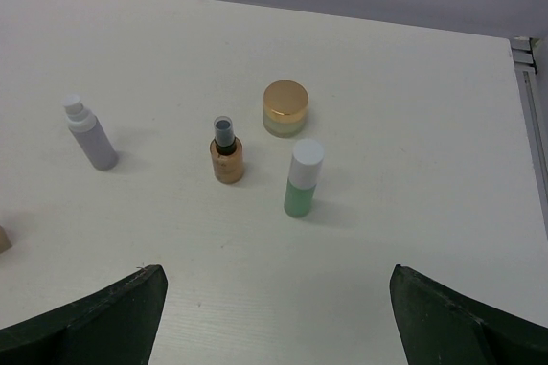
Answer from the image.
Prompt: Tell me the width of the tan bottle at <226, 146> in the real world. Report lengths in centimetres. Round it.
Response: around 3 centimetres

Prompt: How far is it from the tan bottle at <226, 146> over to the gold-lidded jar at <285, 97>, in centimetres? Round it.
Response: around 11 centimetres

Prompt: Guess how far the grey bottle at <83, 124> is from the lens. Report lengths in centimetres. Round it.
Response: around 38 centimetres

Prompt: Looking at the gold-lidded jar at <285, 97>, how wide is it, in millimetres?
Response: around 52 millimetres

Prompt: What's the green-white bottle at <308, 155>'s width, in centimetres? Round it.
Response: around 3 centimetres

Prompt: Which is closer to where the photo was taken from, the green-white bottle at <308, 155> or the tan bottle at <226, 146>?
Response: the green-white bottle

